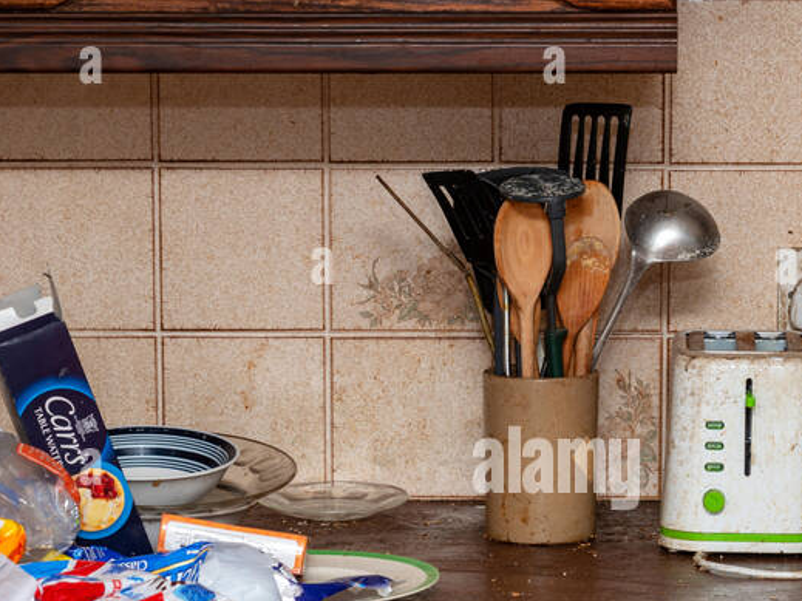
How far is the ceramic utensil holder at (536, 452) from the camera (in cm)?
220.3
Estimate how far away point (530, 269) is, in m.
2.109
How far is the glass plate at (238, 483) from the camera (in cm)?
234.0
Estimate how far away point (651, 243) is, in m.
2.248
